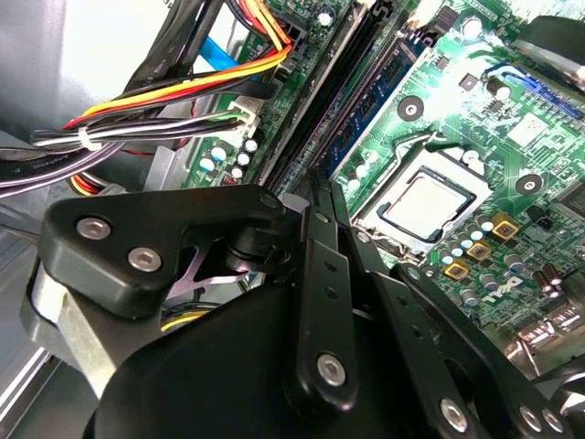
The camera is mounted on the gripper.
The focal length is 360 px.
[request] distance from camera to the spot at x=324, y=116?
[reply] 17.2 centimeters
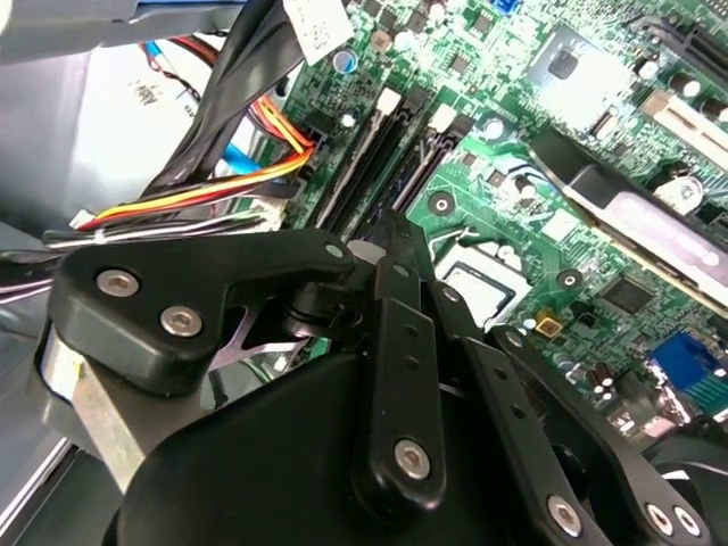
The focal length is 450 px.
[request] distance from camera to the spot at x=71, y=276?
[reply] 7.1 centimeters
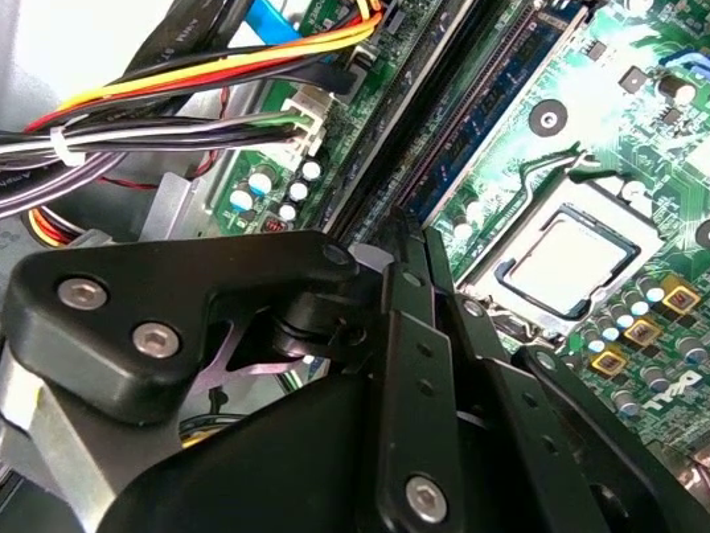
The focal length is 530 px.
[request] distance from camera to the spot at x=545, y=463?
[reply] 8.1 centimeters
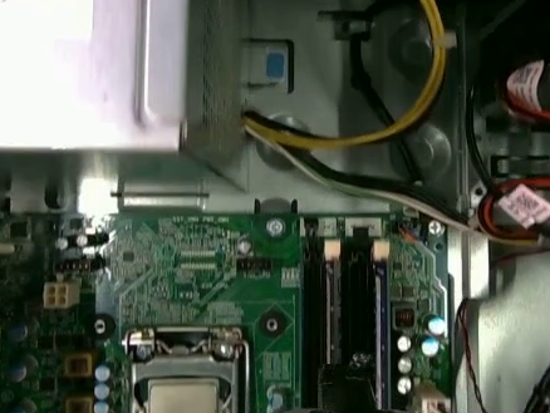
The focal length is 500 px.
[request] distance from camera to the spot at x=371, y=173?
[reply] 23.7 centimeters
